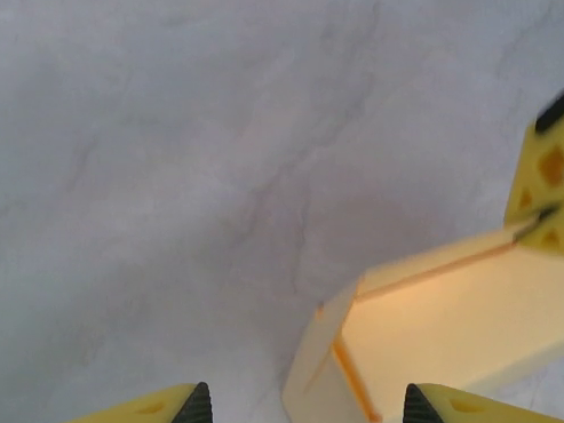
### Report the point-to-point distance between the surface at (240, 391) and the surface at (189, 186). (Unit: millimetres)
The surface at (240, 391) and the surface at (189, 186) are 128 mm apart.

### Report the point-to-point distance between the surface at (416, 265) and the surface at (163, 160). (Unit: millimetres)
The surface at (416, 265) and the surface at (163, 160) are 190 mm apart.

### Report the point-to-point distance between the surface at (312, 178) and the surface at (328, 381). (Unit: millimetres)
The surface at (312, 178) and the surface at (328, 381) are 168 mm apart.

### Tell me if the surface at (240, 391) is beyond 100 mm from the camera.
yes

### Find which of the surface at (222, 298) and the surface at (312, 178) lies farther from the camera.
From the camera's viewpoint, the farther of the surface at (222, 298) and the surface at (312, 178) is the surface at (312, 178).

